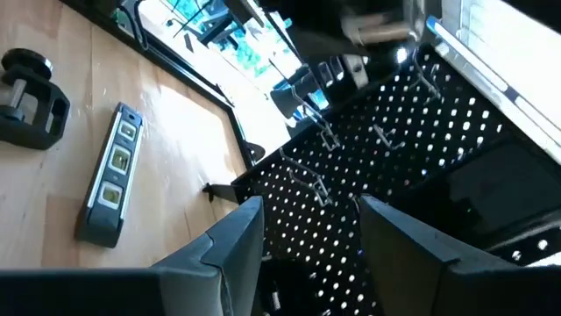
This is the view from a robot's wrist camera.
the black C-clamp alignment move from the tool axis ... Left by 267 millimetres and up by 12 millimetres.
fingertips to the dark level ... 308 millimetres.
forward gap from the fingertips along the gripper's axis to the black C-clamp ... 210 millimetres.
